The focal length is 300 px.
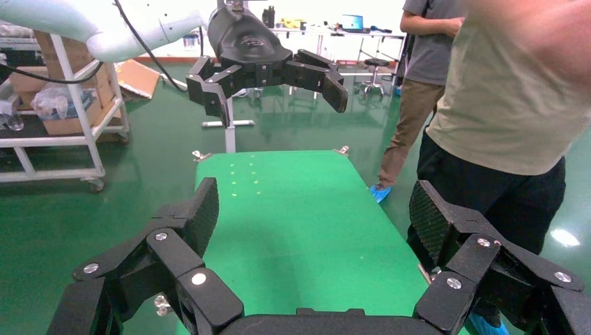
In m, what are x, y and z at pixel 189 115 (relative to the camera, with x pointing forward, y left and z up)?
(3.148, 1.116, 0.573)

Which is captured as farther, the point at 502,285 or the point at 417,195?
the point at 417,195

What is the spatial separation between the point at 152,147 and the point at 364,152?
1.84 meters

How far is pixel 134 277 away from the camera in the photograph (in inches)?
3.60

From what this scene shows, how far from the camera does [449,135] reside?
0.81 metres

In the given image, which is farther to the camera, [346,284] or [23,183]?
[23,183]

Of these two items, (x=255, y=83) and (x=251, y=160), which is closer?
(x=255, y=83)

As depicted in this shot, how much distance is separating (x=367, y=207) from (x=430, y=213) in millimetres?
826

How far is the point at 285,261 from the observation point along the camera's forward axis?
75.8 cm

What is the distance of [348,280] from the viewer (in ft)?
2.31

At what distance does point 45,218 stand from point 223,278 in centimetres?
171.3

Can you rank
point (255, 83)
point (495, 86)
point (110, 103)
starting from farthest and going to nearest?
point (110, 103) → point (495, 86) → point (255, 83)

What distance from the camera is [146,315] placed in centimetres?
130.0

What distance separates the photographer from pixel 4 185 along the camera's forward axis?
6.796 feet

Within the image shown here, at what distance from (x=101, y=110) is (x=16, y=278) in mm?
1144

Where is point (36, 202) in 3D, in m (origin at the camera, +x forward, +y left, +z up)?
(1.915, 1.661, -0.203)

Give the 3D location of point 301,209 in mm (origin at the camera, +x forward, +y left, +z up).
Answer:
(934, -12, -117)

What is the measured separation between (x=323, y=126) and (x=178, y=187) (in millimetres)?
1717

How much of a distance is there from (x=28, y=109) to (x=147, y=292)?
7.991 feet

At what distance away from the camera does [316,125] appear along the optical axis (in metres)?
3.29

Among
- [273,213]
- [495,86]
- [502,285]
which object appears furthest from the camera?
[273,213]

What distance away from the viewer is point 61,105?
1.68m

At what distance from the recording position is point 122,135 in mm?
2565
